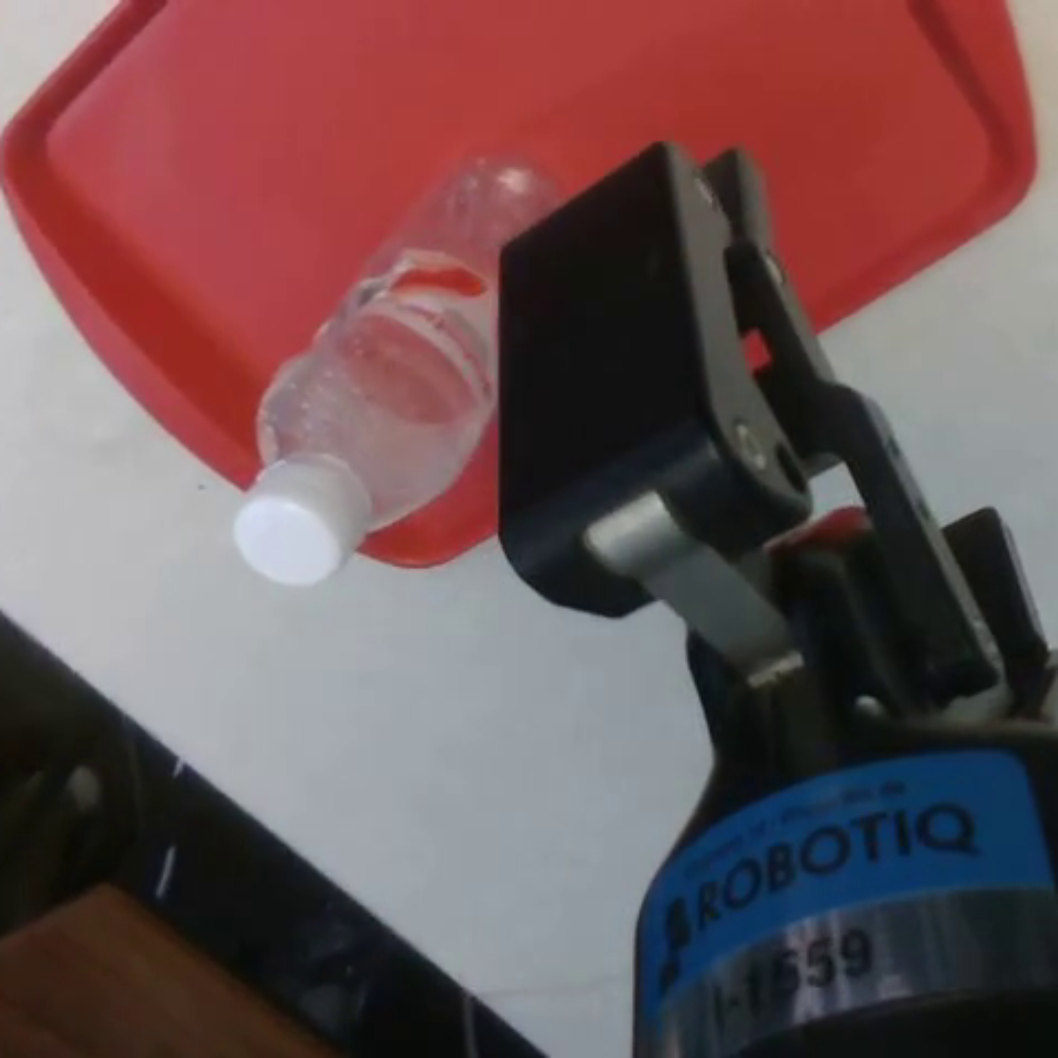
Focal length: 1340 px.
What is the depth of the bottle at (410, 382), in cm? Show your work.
True size ≈ 6.1 cm
Opposite edges: (330, 315), (479, 440)
Apparent size = √((479 - 330)² + (440 - 315)²) = 194 px
Depth = focal length · true size / apparent size = 1340 · 6.1 / 194 = 42.1 cm
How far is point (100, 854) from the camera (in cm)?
173.6
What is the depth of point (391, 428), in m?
0.390
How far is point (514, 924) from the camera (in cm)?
82.8
